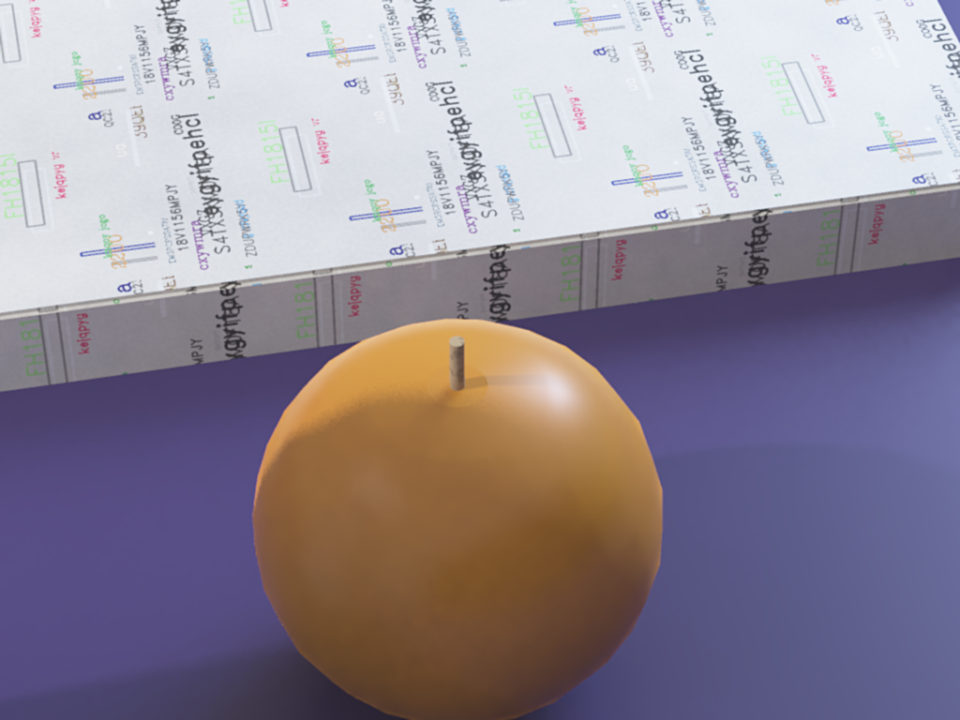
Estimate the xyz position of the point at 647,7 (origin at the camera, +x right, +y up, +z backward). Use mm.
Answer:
(36, 77, -637)

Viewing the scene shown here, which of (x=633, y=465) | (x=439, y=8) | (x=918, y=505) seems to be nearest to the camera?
(x=633, y=465)

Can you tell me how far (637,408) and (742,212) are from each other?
46 millimetres

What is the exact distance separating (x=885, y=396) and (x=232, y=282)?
13.0 centimetres

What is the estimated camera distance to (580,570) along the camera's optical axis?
482 mm

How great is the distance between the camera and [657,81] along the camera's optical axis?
0.618m

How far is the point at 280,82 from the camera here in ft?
2.027

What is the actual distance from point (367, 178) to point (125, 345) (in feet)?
0.199

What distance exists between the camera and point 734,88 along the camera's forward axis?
61.6 cm

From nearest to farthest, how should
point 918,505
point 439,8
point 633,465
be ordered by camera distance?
point 633,465 < point 918,505 < point 439,8

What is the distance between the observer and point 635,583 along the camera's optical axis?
0.493m

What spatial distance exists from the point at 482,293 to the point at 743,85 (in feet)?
0.251

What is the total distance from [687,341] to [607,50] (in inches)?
2.89

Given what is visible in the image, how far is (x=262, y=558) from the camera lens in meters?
0.498

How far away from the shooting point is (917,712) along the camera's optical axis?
1.709 ft

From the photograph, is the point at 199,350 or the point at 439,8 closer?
the point at 199,350

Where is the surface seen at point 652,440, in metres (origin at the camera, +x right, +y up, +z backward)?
(0.034, -0.016, -0.570)

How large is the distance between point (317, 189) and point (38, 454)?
79 millimetres

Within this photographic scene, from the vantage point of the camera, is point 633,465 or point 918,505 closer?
point 633,465

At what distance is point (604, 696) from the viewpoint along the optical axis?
1.718 ft

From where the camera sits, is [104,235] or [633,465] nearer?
[633,465]

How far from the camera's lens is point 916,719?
52.0cm

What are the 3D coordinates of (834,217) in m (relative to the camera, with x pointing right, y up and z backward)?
(0.072, 0.029, -0.593)
